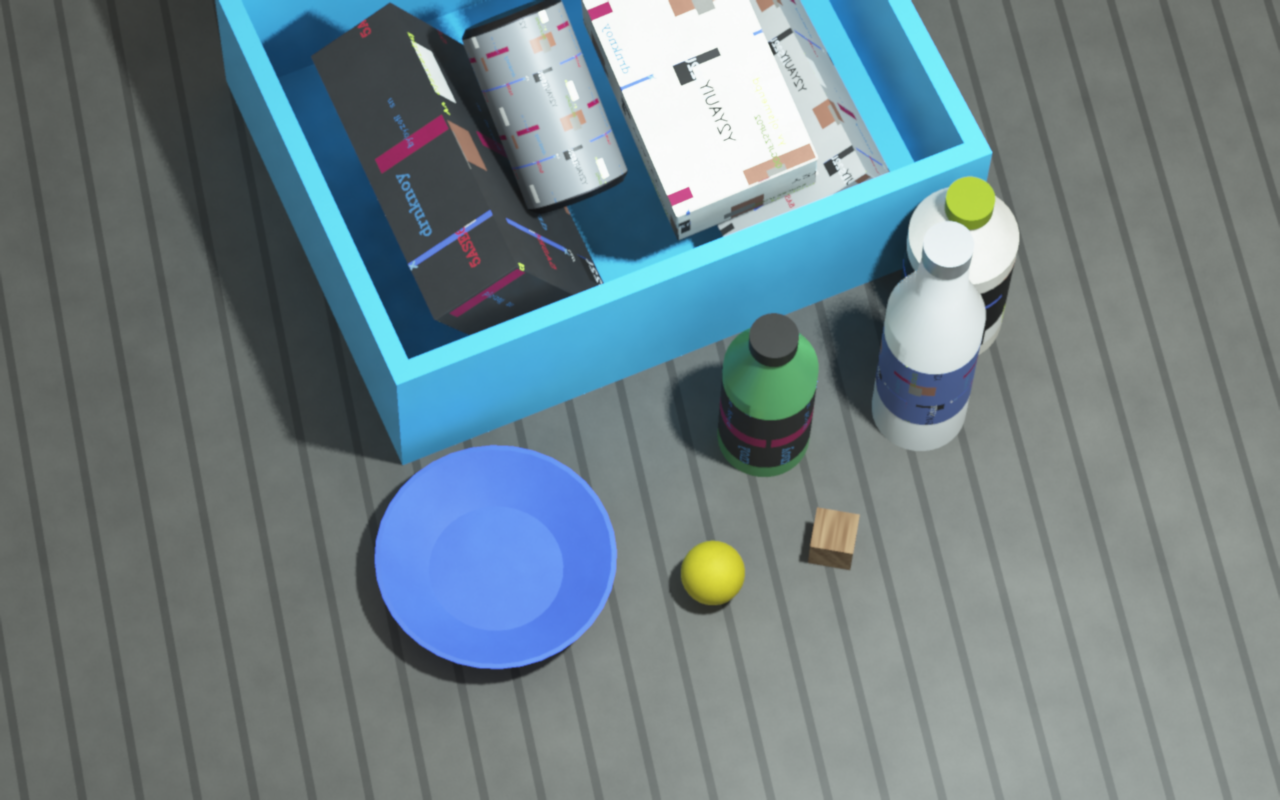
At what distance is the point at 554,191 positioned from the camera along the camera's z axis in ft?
8.813

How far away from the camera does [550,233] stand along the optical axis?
8.969 ft

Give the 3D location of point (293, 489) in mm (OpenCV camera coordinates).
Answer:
(-217, 56, 2747)

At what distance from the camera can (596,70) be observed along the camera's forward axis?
287.3cm

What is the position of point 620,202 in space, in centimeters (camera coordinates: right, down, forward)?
(-1.3, -12.8, 283.3)

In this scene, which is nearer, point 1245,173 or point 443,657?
point 443,657

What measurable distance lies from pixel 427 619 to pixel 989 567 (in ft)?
1.155

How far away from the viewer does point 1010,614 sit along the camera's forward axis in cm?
272.1

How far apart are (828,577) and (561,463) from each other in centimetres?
18.3

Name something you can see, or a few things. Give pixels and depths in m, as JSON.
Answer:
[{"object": "bottle", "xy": [930, 345], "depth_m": 2.634}, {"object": "can", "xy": [544, 105], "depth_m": 2.676}]

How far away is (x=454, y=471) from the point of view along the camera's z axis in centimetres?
273.4

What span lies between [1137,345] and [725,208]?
0.963ft

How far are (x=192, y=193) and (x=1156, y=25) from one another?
0.645 metres

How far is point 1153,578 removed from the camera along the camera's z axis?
8.966 feet

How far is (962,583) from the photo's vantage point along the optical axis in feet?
8.954

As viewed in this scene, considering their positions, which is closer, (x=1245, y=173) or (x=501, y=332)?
(x=501, y=332)

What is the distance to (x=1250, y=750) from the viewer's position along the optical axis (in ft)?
8.814
